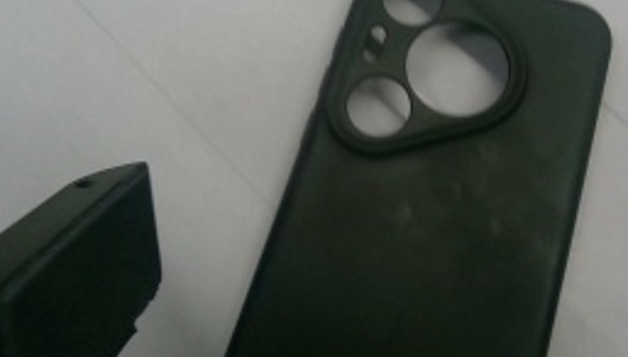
From where the camera sits, does the black phone case at 423,267 lie nearer than point 40,125? Write 1 for yes and 0 for no.
1
how far away is point 472,262 from the camera in this shot
Answer in meters. Round it. Reply in plain English.
About 0.14 m from the camera.
What's the as-the-crow-flies distance from the black phone case at 423,267 to point 489,1, in meters? Round it. Reply in plain English.
roughly 0.08 m
If I'm looking through this camera, how far away is point 238,91, in meters? Round it. Reply in plain English.
Looks like 0.17 m.
Would you say point 328,3 or point 504,238 is farther from the camera? Reply in plain English.
It's point 328,3.
What is the depth value of point 377,37, in meters? Round it. Reply in plain English.
I'd estimate 0.16 m.
what is distance of point 489,1 to the camera
Answer in meters. Round it. Reply in plain English.
Looks like 0.15 m.
